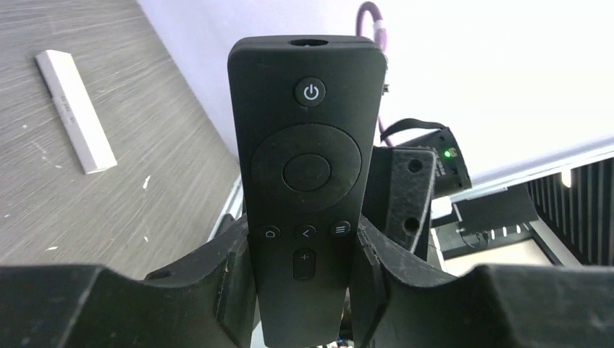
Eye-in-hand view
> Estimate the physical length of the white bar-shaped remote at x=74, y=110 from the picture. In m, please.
0.155 m.
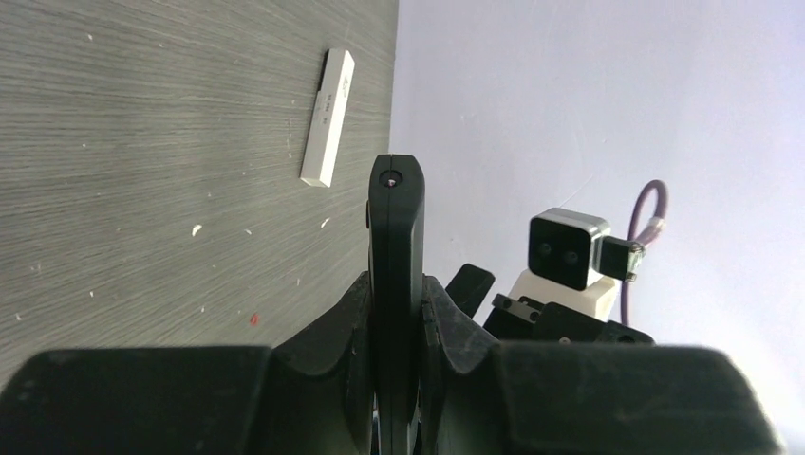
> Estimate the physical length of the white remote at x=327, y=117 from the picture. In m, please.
0.158 m.
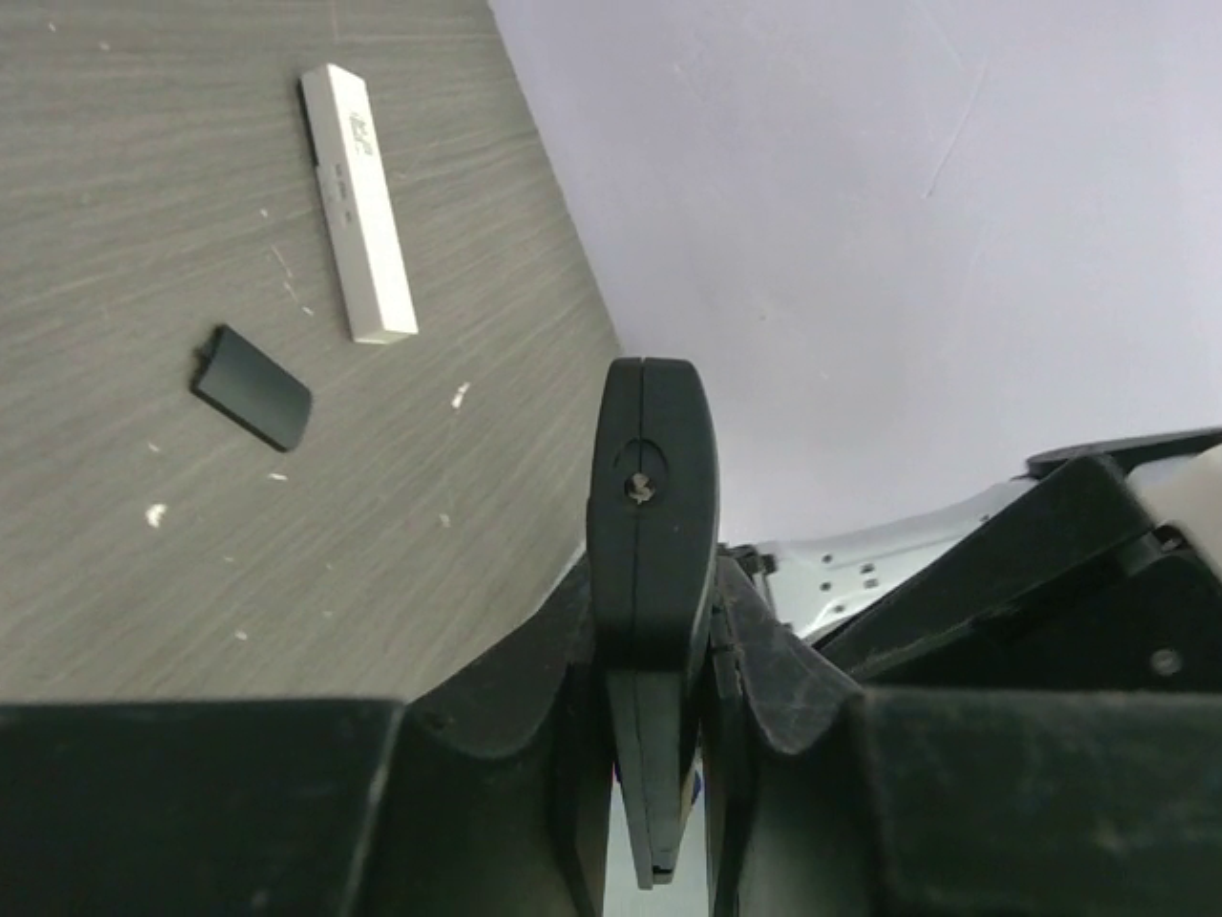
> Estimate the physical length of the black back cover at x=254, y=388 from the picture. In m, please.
0.059 m.
